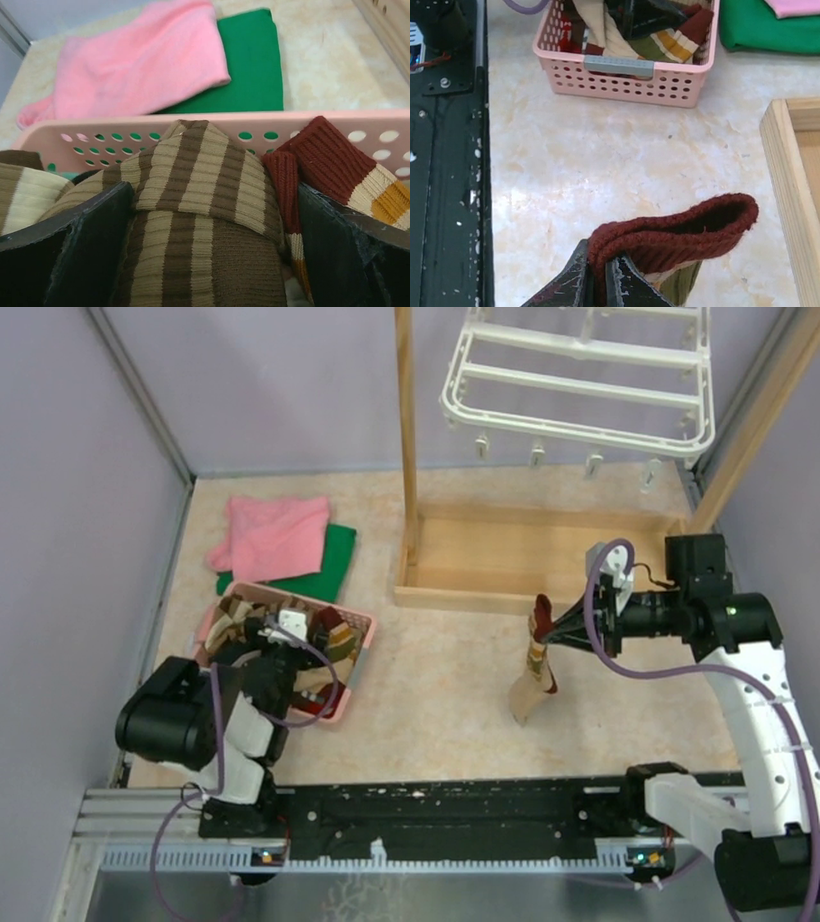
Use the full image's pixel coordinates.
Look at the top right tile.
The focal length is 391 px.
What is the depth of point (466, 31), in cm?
55.1
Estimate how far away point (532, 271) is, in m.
0.424
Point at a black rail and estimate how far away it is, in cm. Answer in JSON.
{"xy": [442, 203], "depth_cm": 46.0}
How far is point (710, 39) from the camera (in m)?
0.455
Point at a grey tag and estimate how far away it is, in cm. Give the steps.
Location: (618, 64)
Edges: (584, 63), (653, 70)
Span in the image = √((653 - 584)² + (70 - 63)²) = 69 px
Physical span ≈ 7.9 cm
Distance = focal length × physical span / span in the image = 391 × 7.9 / 69 = 44.8 cm
